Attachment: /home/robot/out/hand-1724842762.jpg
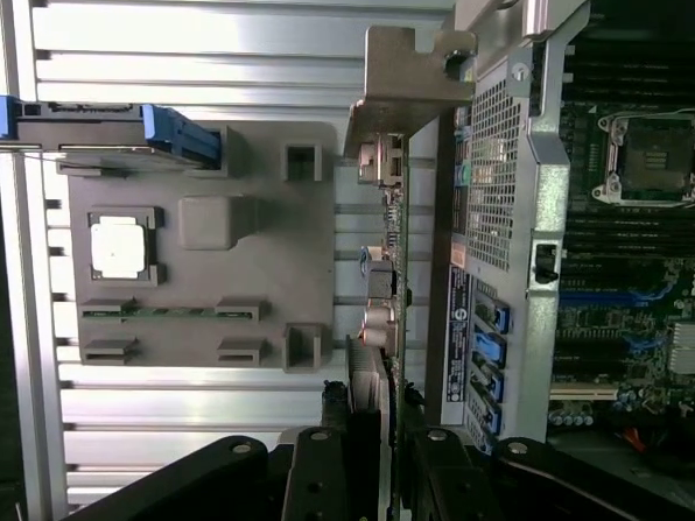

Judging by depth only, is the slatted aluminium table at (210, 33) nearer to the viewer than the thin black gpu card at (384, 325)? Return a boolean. False
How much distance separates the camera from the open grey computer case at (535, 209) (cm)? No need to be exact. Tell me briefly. I'd estimate 22 cm.
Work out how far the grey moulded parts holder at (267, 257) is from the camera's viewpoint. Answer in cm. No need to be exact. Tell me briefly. I'd estimate 39 cm.
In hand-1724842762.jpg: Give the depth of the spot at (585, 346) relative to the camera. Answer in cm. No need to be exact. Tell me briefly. Close to 39 cm.
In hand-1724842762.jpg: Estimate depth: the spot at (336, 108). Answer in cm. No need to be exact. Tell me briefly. Roughly 38 cm from the viewpoint.
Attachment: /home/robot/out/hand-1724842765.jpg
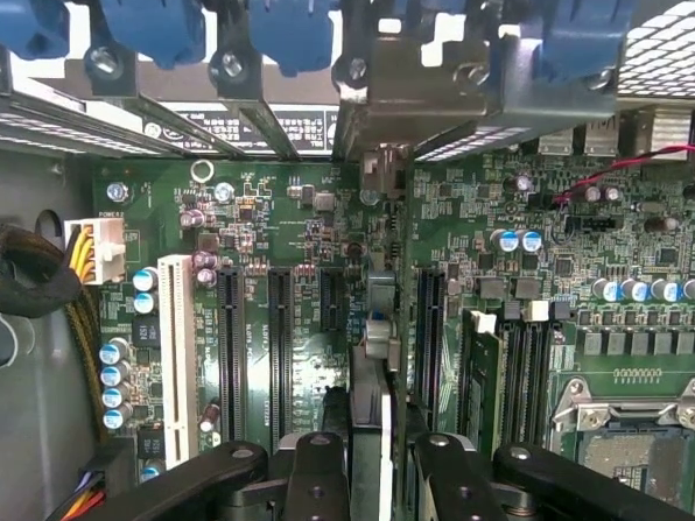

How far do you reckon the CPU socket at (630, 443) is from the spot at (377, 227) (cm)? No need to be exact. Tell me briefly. Straight line: 15 cm.
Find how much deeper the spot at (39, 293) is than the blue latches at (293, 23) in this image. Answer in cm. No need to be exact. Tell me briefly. Approximately 7 cm.
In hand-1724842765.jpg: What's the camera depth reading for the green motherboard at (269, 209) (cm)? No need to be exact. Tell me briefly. That's 19 cm.
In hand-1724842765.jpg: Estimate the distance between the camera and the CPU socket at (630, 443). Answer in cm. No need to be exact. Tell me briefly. Estimated at 20 cm.
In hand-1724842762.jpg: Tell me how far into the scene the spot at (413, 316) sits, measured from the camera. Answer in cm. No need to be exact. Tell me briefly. The spot at (413, 316) sits about 40 cm away.
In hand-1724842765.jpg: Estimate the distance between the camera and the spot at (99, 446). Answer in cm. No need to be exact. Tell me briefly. The spot at (99, 446) sits about 19 cm away.
